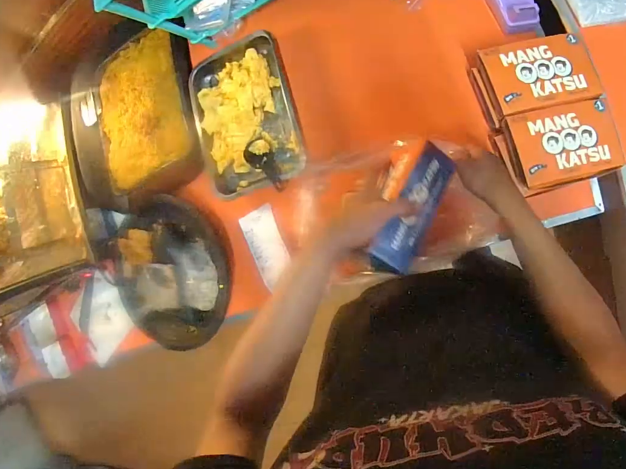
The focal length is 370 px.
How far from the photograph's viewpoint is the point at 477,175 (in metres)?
0.461

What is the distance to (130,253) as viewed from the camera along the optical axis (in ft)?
2.708

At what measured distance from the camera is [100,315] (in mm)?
968

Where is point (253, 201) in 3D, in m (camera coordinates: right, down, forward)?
(-0.121, -0.067, 0.743)

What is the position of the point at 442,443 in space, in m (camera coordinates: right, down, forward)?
(0.084, 0.140, 0.211)

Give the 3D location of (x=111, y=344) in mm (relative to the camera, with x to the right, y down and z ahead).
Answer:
(-621, 298, 971)

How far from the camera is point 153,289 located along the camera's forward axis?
80.4 cm

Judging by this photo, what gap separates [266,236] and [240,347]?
1.250 feet

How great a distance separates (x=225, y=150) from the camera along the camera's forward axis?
732 mm

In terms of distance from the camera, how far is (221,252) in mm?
732

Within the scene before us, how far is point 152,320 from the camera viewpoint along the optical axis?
0.841 m

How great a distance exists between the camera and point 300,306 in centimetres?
41.0

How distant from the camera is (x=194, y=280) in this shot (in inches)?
29.07
